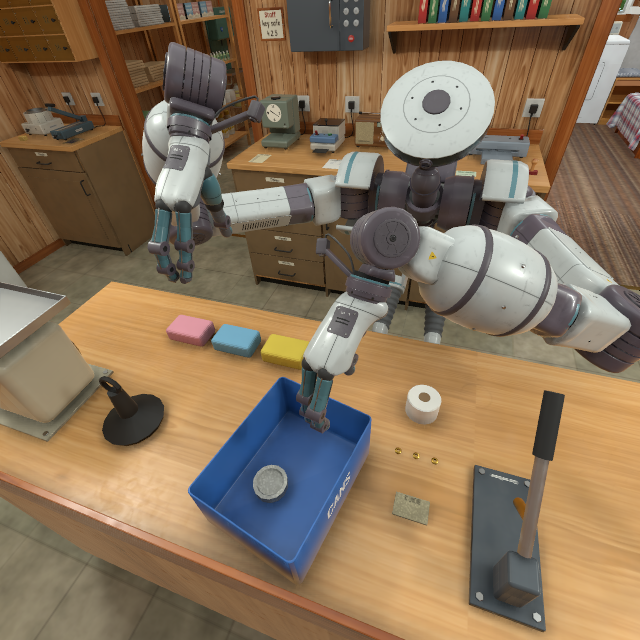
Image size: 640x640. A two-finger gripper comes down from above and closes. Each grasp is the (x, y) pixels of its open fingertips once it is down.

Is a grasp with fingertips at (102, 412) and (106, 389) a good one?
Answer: No

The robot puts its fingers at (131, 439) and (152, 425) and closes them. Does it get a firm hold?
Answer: No

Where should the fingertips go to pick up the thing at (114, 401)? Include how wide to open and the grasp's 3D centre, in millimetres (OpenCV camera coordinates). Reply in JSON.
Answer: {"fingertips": [[102, 394], [123, 381]], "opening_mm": 42, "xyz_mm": [-410, 135, 724]}

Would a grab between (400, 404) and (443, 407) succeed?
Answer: Yes

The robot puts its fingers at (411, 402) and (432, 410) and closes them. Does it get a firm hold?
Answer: No

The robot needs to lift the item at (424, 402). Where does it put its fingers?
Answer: [[401, 400], [443, 412]]

